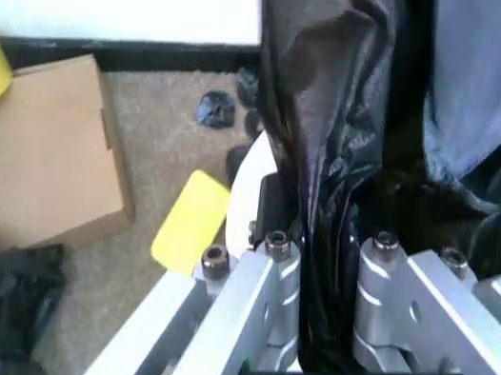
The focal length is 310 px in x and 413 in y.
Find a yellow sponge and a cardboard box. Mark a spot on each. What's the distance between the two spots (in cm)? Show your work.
Yellow sponge: pixel (190, 226), depth ≈ 42.6 cm
Cardboard box: pixel (55, 187), depth ≈ 37.5 cm
Offset in the image plane ≈ 15.7 cm
Depth offset = 42.6 − 37.5 = 5.1 cm
Straight-line distance = √(offset in the image plane² + depth offset²) = √(15.7² + 5.1²) = 16.5 cm
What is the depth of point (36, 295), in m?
0.348
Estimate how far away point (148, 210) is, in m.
0.443
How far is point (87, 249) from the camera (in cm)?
40.9
